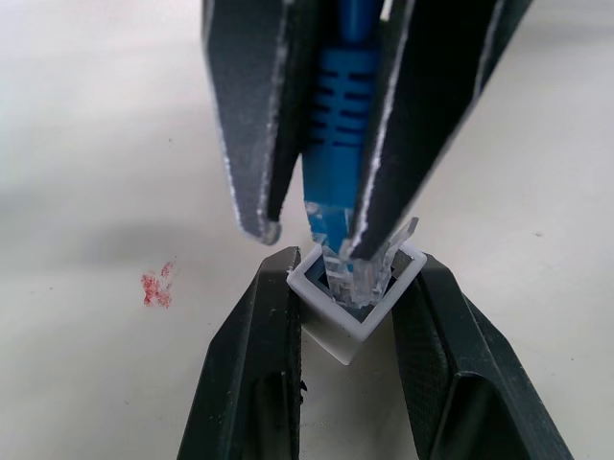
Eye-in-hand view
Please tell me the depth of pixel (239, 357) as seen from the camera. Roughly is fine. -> ~6 cm.
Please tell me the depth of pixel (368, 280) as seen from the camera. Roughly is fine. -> ~7 cm.
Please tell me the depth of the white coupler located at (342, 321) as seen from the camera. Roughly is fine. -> ~7 cm.
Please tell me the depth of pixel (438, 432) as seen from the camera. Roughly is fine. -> ~6 cm.
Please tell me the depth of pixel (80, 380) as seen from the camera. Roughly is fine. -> ~9 cm.
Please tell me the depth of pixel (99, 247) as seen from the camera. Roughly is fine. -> ~11 cm.
